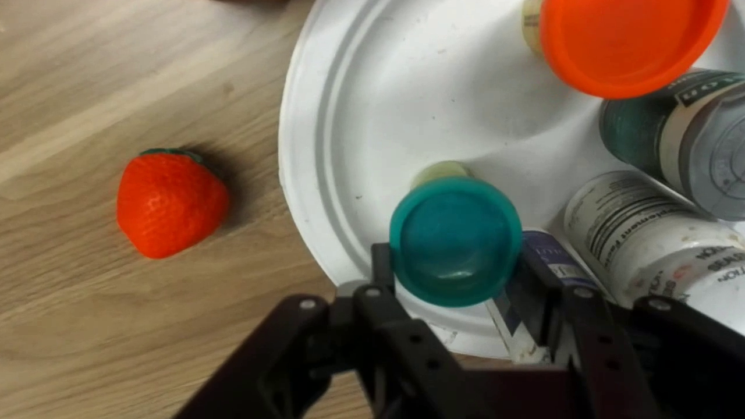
Operator: Depth reading at the short green-capped bottle?
Robot: Estimated at 0.160 m.
Operator: Depth reading at the red strawberry?
Robot: Estimated at 0.177 m.
Operator: How wide do my fingers need to spread to hold the red strawberry?
Robot: About 0.044 m across.
Operator: Is the short green-capped bottle's width bigger than 0.1 m?
Robot: No
